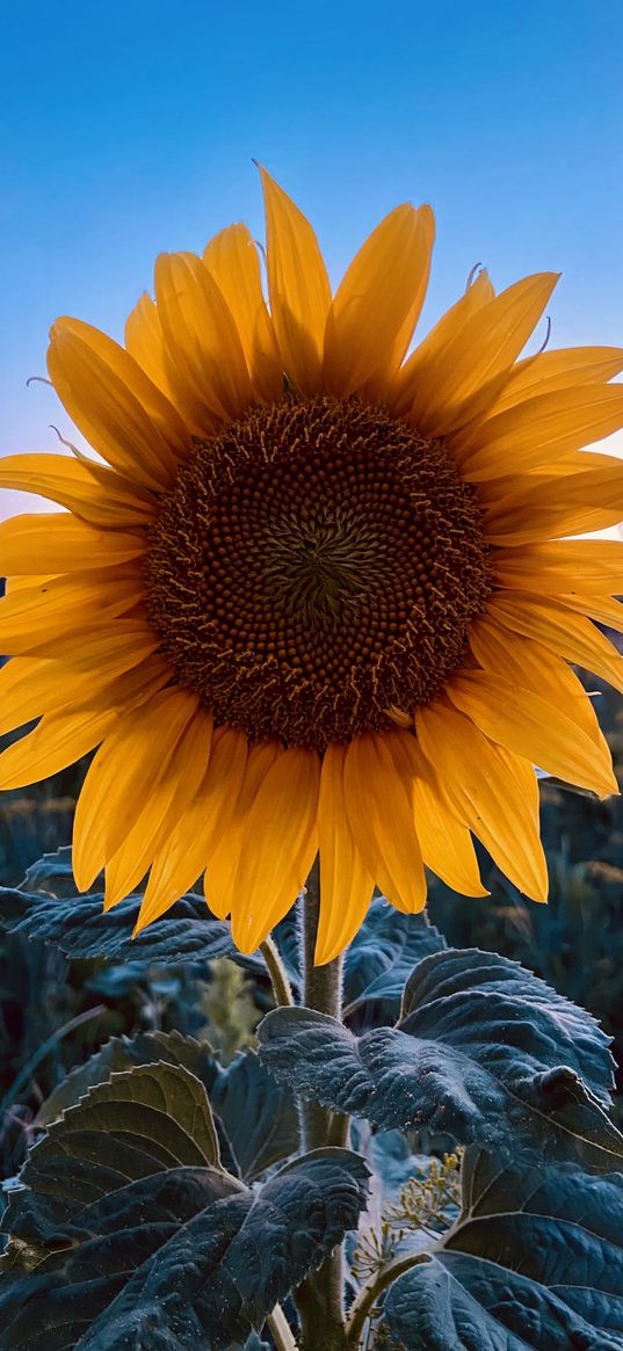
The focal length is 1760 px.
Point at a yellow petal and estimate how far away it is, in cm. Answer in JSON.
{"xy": [295, 288], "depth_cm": 59.1}
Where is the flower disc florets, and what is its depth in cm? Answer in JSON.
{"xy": [314, 569], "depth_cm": 61.9}
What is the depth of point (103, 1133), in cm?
59.8
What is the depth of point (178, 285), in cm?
58.4
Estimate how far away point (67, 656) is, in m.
0.613
